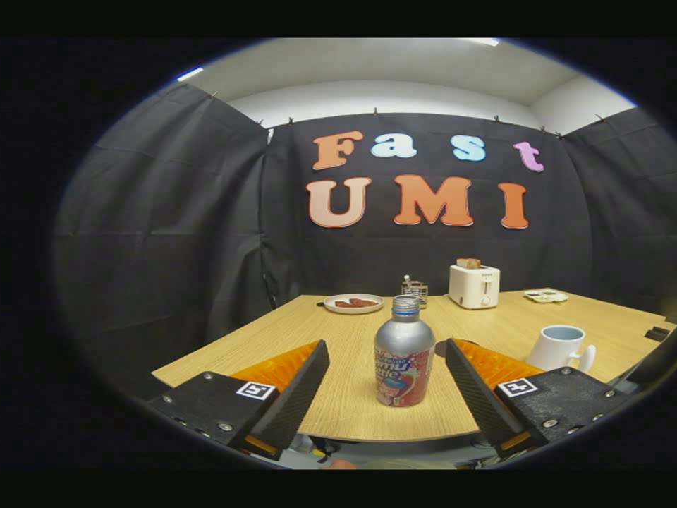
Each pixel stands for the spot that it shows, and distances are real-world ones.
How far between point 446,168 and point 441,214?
231 millimetres

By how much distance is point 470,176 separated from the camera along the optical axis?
78.3 cm

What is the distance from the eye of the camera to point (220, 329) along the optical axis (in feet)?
2.680

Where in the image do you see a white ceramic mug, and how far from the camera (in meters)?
(560, 347), 0.169 meters

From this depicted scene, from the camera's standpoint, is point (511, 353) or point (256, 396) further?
point (511, 353)

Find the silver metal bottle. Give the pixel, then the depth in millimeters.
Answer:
(404, 353), 202 millimeters

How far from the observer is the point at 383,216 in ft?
2.884

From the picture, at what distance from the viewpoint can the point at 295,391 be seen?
0.274 feet

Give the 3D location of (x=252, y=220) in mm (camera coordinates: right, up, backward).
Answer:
(-402, 177, -1006)

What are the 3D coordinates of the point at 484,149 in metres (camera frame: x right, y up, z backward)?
(0.605, 0.538, -0.760)

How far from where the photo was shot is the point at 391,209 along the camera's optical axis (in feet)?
2.856

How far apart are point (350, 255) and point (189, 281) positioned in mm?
641

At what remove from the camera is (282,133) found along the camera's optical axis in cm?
99.3

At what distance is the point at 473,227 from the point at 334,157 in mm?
670

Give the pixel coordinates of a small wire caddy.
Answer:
[415, 290]

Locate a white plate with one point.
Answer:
(353, 303)

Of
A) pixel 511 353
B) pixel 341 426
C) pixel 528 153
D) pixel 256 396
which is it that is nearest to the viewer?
pixel 256 396

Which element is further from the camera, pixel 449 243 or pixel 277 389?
pixel 449 243

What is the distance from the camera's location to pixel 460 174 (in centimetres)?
79.4

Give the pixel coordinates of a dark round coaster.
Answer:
(441, 348)

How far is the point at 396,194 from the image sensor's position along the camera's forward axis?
34.01 inches

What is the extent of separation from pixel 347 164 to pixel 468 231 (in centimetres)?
59.2

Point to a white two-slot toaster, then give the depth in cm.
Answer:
(474, 286), 58.1 cm
